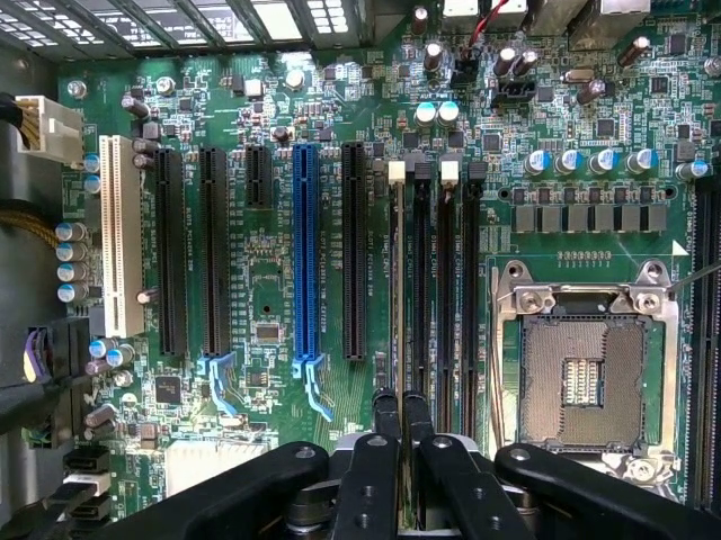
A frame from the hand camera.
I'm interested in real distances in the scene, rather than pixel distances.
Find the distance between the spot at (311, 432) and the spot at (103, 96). 17.8 cm
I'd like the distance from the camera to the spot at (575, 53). 18.0 cm
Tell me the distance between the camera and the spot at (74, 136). 19.0 cm
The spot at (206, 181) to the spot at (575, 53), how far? 16.2 cm
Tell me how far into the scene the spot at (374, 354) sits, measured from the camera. 19.3 cm
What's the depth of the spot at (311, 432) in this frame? 19.8 cm
